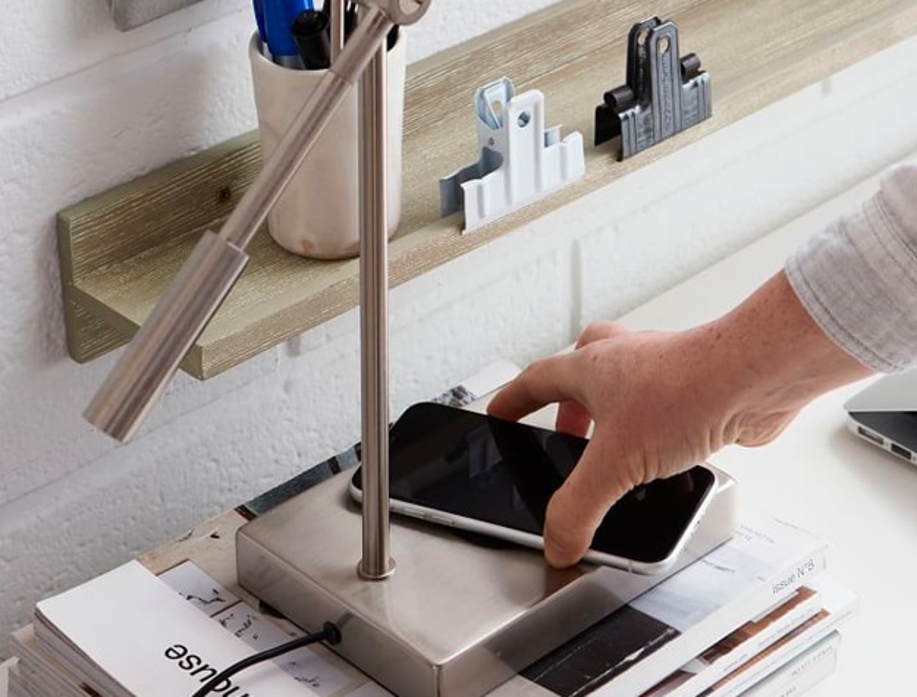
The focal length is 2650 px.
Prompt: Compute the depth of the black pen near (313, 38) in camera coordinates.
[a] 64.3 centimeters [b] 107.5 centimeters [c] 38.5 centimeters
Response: b

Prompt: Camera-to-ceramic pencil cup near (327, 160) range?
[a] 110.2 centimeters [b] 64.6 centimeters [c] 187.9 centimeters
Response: a

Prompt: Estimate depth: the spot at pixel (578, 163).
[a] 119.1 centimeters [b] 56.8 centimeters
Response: a

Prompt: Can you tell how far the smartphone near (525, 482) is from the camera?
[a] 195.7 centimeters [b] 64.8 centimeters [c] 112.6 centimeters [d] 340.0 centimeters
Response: c

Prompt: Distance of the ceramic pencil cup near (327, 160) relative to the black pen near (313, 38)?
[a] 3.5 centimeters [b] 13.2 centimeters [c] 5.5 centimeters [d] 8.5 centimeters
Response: c

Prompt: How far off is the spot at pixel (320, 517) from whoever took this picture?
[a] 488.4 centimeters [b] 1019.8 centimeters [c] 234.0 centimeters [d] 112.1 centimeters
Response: d

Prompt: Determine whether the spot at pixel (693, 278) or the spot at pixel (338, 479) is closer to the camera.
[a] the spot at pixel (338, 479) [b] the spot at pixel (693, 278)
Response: a

